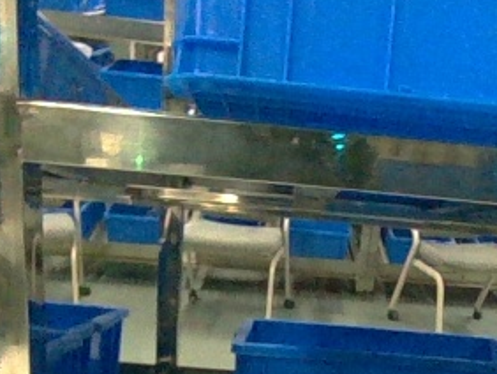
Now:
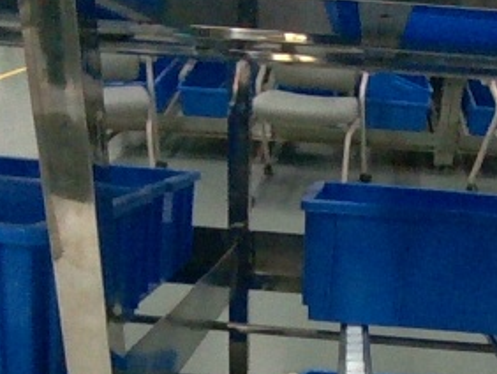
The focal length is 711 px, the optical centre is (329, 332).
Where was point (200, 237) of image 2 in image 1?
[126, 373]
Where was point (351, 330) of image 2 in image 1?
out of view
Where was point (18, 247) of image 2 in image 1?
out of view
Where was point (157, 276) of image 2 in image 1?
out of view
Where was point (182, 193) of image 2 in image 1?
[110, 331]
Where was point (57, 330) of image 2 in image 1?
out of view
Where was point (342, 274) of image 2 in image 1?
out of view
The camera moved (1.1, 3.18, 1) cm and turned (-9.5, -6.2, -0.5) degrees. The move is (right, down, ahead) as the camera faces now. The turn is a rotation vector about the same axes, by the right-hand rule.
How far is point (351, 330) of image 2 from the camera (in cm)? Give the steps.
Same point in image 1: out of view, so can't triangulate
Estimated depth ≈ 98.9 cm
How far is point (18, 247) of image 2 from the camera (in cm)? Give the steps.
Same point in image 1: out of view, so can't triangulate
Estimated depth ≈ 61.5 cm
